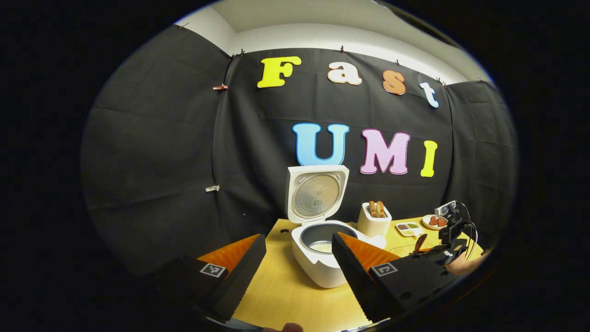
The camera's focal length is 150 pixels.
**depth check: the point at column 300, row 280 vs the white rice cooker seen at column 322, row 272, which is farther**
The point at column 300, row 280

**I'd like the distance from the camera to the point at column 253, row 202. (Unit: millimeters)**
899 mm

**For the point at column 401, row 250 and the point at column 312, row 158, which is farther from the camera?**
The point at column 312, row 158

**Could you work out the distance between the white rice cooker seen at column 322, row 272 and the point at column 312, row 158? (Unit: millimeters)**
661 mm

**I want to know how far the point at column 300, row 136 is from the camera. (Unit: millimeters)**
824 mm

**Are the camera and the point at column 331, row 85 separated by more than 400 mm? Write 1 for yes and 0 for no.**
1

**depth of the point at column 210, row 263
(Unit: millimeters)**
74 mm

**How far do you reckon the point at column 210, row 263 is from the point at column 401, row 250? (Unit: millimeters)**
728 mm

